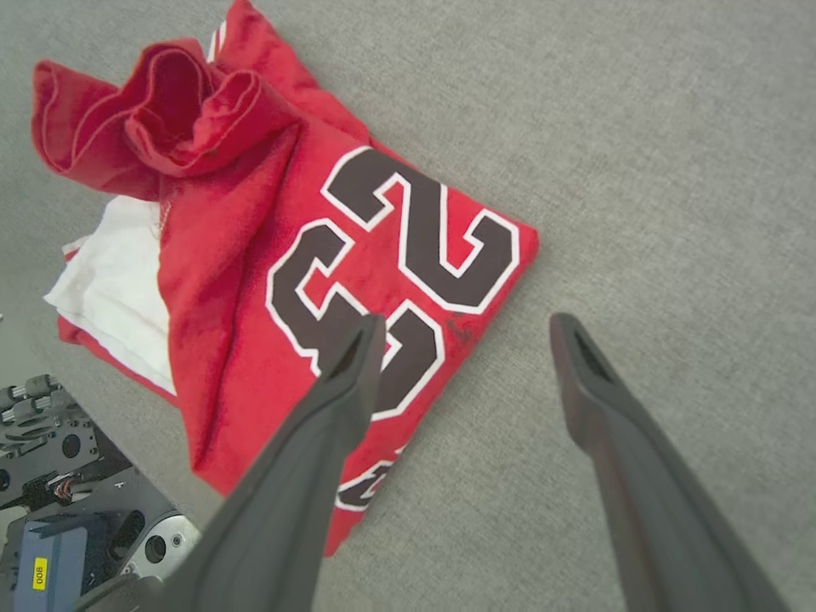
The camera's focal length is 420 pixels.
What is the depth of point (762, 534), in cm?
15.8
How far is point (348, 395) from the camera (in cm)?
8.2
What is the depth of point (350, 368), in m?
0.09
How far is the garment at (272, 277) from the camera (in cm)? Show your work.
True size ≈ 19.8 cm
Endpoints: (34, 88), (431, 404)
Apparent size = √((431 − 34)² + (404 − 88)²) = 507 px
Depth = focal length × true size / apparent size = 420 × 19.8 / 507 = 16.4 cm
